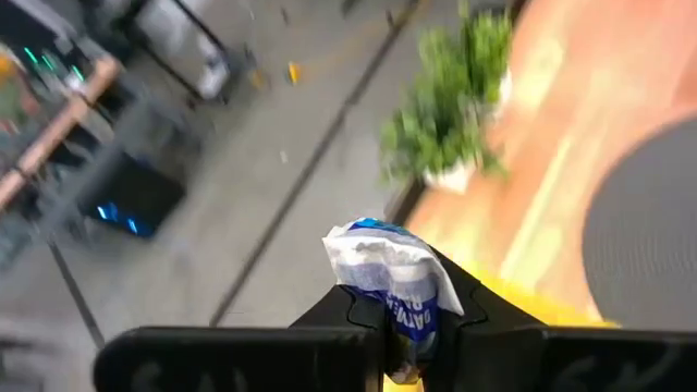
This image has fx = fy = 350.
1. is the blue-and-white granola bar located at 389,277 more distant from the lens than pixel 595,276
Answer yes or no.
no
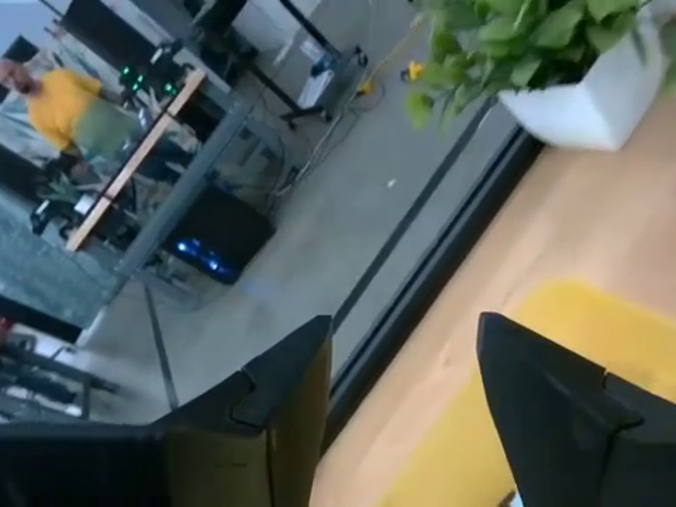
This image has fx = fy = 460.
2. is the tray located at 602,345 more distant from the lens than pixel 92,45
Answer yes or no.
no
